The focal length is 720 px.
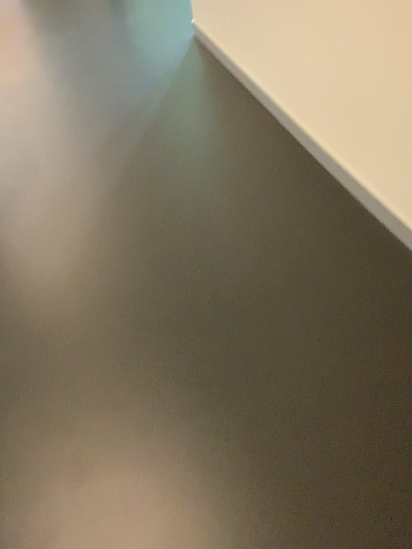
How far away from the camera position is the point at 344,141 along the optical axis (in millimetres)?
2427

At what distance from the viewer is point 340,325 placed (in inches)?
80.1

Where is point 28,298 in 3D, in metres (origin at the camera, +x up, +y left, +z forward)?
(-0.08, 0.58, 2.38)

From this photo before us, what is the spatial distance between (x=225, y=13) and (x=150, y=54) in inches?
31.7

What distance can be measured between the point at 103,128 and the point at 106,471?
1933mm

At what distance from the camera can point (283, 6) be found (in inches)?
102

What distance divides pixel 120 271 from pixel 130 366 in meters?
0.45

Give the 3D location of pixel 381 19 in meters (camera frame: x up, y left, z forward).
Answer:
(0.69, -0.48, 1.94)

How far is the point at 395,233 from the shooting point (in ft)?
7.45

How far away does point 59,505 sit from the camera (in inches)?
67.4

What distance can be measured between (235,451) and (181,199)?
1182 mm

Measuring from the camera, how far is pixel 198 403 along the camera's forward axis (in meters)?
1.90

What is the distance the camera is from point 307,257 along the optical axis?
2302 mm

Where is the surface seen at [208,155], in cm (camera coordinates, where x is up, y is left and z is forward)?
(48, -1, 293)

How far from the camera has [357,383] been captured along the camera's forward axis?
73.3 inches

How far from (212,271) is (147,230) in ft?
1.19

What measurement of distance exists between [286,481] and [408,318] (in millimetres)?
612

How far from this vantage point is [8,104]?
3745 millimetres
